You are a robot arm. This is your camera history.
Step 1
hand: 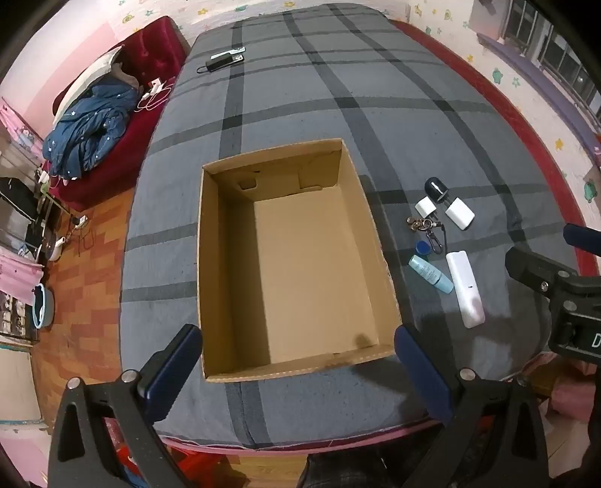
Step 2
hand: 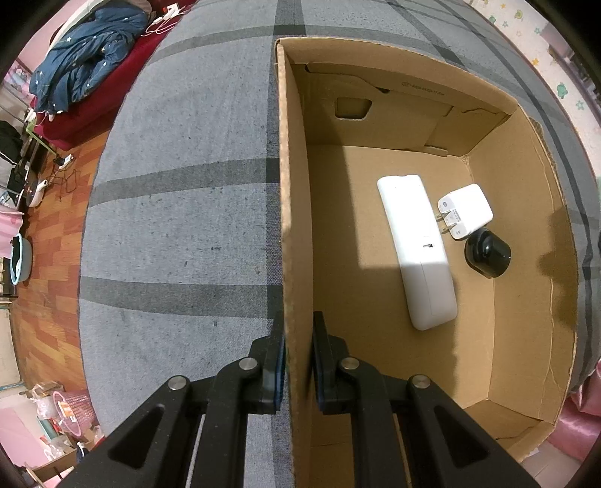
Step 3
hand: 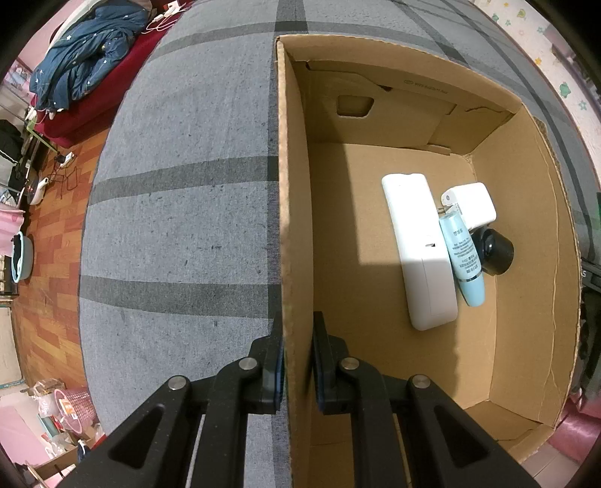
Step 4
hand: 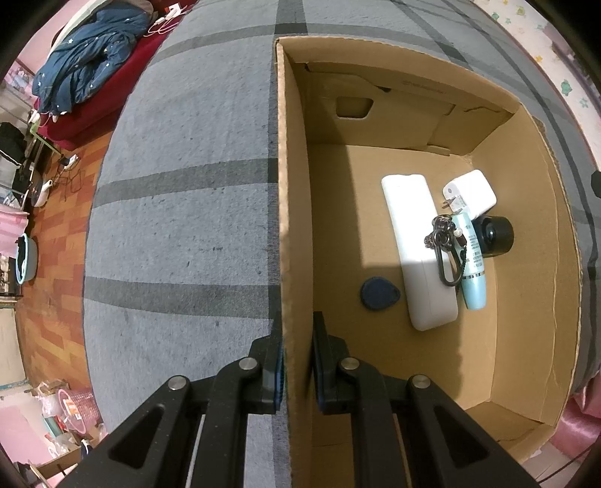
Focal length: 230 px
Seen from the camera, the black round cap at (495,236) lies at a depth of 0.152 metres.
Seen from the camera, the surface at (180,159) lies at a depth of 0.203 metres.
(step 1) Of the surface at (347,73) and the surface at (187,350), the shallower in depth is the surface at (187,350).
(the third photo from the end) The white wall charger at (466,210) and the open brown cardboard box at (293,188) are 0.180 metres apart.
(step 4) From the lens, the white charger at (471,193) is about 0.165 metres away.
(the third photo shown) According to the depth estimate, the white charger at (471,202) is 0.165 metres from the camera.
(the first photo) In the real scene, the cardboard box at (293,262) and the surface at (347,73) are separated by 0.650 metres, point to point.
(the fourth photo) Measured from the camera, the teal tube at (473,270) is 0.157 metres away.
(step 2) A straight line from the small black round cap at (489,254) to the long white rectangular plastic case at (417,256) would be 0.078 metres long.
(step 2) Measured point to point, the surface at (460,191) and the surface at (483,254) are 0.063 metres apart.
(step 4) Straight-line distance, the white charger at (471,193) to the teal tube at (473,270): 0.073 metres.
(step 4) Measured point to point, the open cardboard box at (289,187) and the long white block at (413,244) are 0.131 metres apart.
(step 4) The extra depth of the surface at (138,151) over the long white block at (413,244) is 0.042 metres.
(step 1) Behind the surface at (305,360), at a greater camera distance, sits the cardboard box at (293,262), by 0.082 metres.
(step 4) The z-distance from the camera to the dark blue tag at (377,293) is 0.175 metres.
